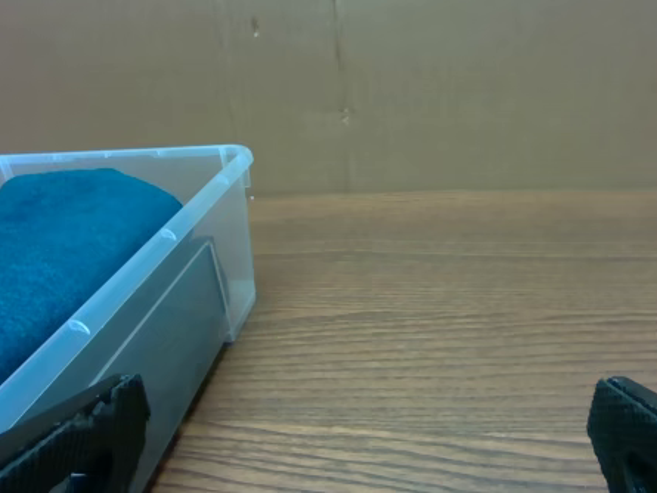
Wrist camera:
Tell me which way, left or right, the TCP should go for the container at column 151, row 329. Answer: Left
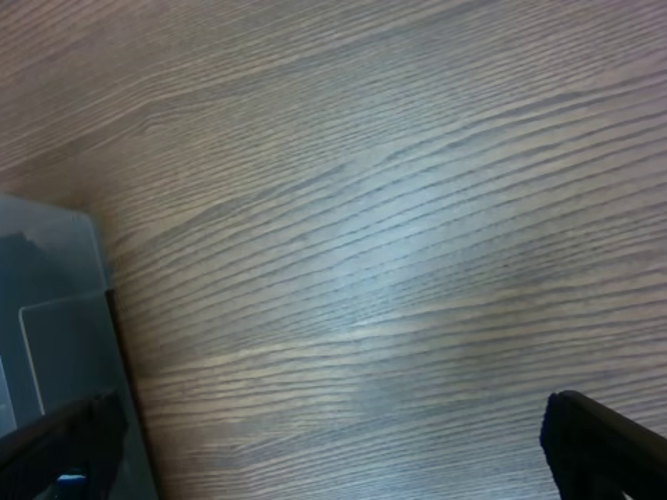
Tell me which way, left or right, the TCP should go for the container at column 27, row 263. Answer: Left
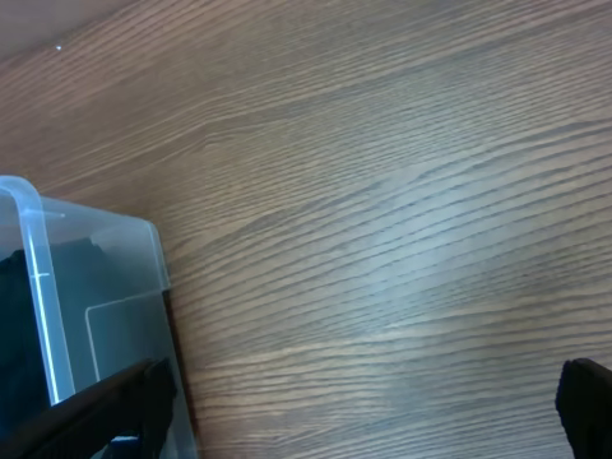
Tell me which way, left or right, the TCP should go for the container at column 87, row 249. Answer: Left
